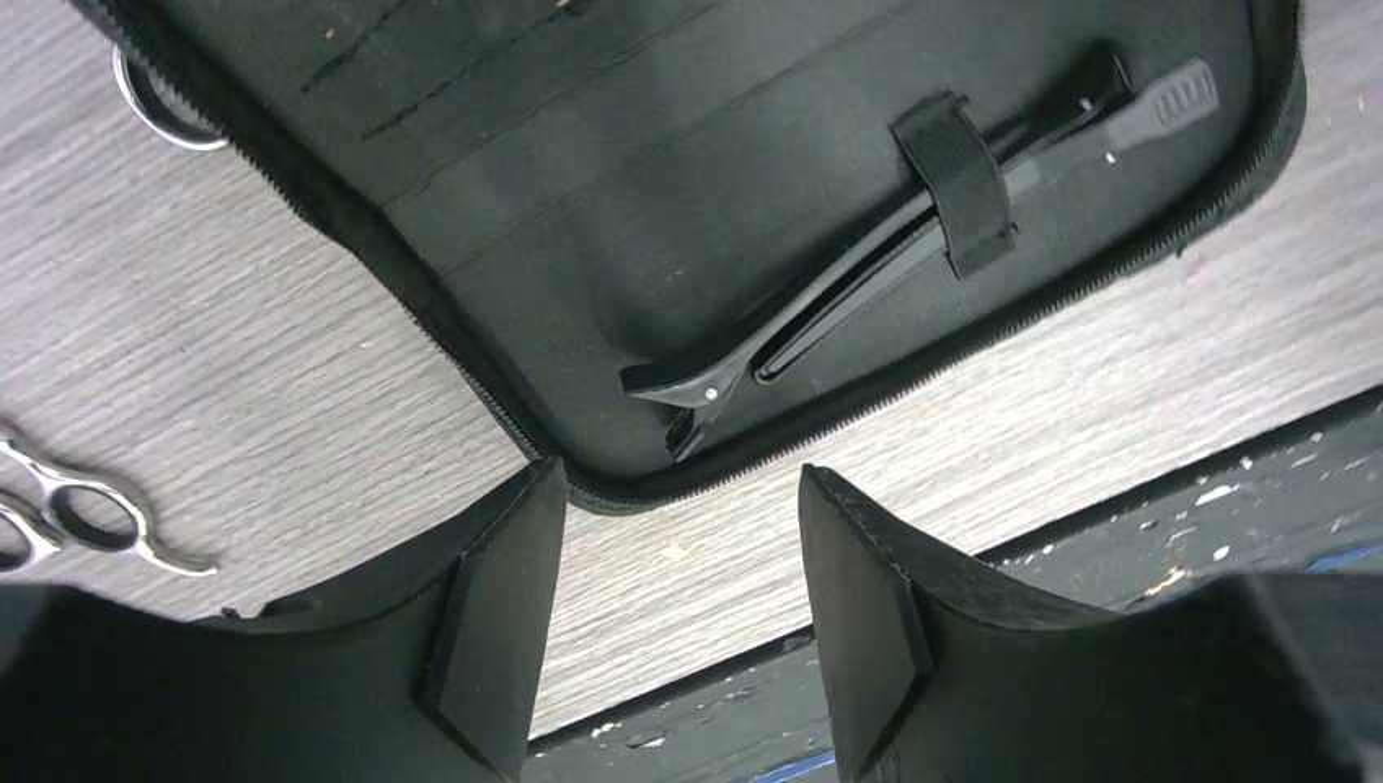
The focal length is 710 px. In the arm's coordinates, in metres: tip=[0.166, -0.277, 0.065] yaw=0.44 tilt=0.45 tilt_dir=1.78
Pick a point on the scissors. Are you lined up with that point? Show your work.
Scissors: pixel (49, 526)
Going straight down, the gripper lands at: (663, 408)
Gap right in the picture: about -0.174 m
Gap up in the picture: about -0.039 m
Picture right, in the arm's axes = (cos(yaw), sin(yaw)) = (cos(0.44), sin(0.44)) = (0.905, 0.426)
Picture up, in the arm's axes = (-sin(yaw), cos(yaw)) = (-0.426, 0.905)
Move = gap right * picture right + gap up * picture up = -0.174 * (0.905, 0.426) + (-0.039) * (-0.426, 0.905) = (-0.141, -0.109) m
Goal = tip + move = (0.166, -0.277) + (-0.141, -0.109) = (0.025, -0.386) m
Distance to move = sqrt((-0.141)^2 + (-0.109)^2) = 0.178 m
Lined up (within 0.02 m)? 0.178 >= 0.02, so no
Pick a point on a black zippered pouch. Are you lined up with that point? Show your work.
Black zippered pouch: pixel (708, 211)
Going straight down, the gripper lands at: (663, 408)
Gap right in the picture: about 0.013 m
Gap up in the picture: about 0.047 m
Picture right, in the arm's axes = (cos(yaw), sin(yaw)) = (cos(0.44), sin(0.44)) = (0.905, 0.426)
Picture up, in the arm's axes = (-sin(yaw), cos(yaw)) = (-0.426, 0.905)
Move = gap right * picture right + gap up * picture up = 0.013 * (0.905, 0.426) + 0.047 * (-0.426, 0.905) = (-0.008, 0.048) m
Goal = tip + move = (0.166, -0.277) + (-0.008, 0.048) = (0.158, -0.229) m
Distance to move = sqrt((-0.008)^2 + 0.048^2) = 0.049 m
Lined up (within 0.02 m)? 0.049 >= 0.02, so no
